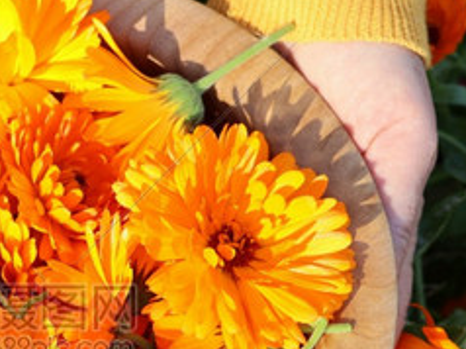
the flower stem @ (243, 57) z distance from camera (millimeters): 599
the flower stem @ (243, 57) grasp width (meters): 0.004
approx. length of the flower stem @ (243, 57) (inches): 1.5
